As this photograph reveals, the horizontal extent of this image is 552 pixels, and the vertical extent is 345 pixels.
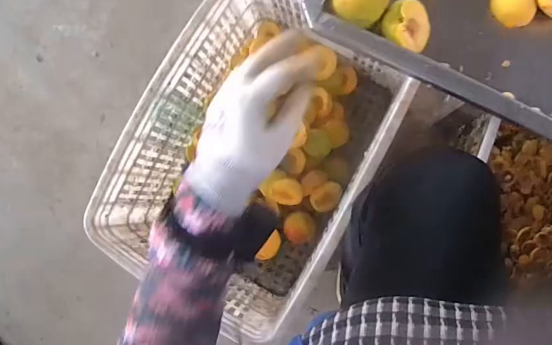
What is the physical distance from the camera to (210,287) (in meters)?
0.368

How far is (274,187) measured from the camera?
72.4cm

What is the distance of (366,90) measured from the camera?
32.69 inches

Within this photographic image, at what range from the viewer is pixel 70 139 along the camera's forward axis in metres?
0.901

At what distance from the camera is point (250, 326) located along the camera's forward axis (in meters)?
0.593

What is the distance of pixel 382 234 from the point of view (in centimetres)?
42.9

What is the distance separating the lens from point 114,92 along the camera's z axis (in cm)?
89.5

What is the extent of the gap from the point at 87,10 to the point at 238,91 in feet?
2.756

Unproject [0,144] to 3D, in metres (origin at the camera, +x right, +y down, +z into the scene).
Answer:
(-0.756, -0.031, 0.911)

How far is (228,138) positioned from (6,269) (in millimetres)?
946

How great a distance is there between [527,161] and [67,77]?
107.3 cm

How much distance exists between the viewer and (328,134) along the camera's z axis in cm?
76.9

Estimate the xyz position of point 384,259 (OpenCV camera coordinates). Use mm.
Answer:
(116, 100, 429)

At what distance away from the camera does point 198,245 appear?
13.79 inches

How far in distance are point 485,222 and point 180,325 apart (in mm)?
321

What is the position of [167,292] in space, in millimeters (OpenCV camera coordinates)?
(-103, 116, 360)
